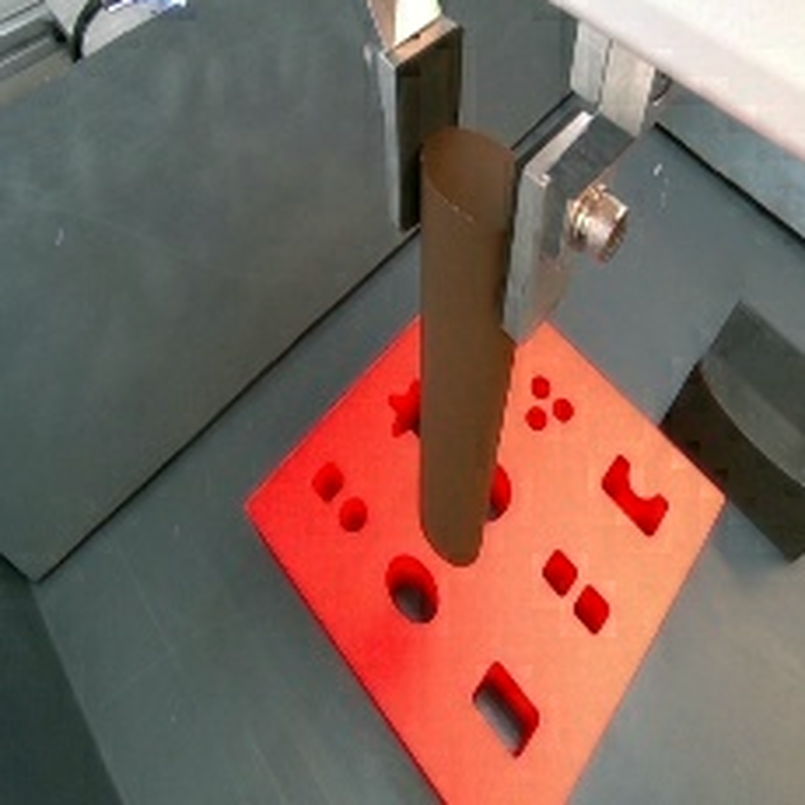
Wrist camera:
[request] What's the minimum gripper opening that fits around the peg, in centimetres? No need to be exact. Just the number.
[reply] 3
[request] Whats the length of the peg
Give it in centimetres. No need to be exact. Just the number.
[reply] 16
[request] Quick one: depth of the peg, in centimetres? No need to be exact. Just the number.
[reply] 17
